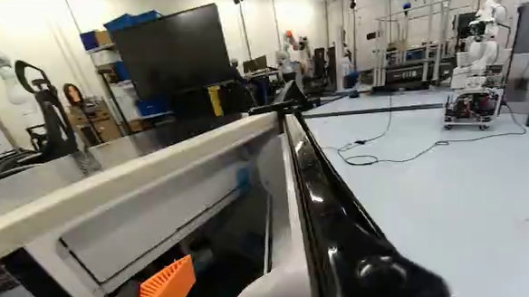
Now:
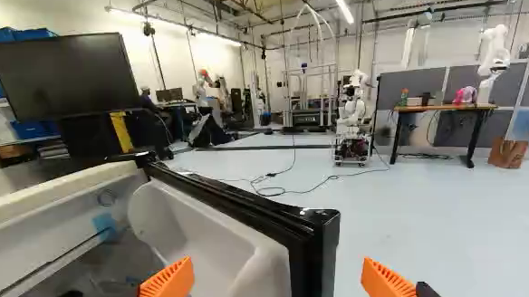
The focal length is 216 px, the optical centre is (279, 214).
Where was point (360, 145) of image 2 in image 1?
[485, 101]
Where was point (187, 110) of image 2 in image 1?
[271, 78]
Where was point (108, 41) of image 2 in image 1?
[206, 13]
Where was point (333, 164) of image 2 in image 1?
[442, 127]
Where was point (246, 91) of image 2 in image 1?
[330, 49]
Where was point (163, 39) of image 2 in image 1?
[249, 5]
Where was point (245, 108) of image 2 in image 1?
[328, 70]
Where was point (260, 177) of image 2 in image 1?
[348, 145]
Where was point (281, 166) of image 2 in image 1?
[372, 132]
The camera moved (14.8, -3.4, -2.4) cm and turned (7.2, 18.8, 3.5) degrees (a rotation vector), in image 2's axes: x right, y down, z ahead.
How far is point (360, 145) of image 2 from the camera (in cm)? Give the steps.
Same point in image 1: (485, 101)
Lens distortion: too large to triangulate
Depth by eye: about 299.1 cm
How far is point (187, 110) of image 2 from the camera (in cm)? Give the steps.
Same point in image 1: (271, 78)
Lens distortion: small
Without the rotation = (271, 78) rotated by (-7.2, -18.8, -3.5) degrees = (192, 108)
Shift in x = 192 - 187 = 5 px, too small to triangulate
Depth by eye: about 631.2 cm
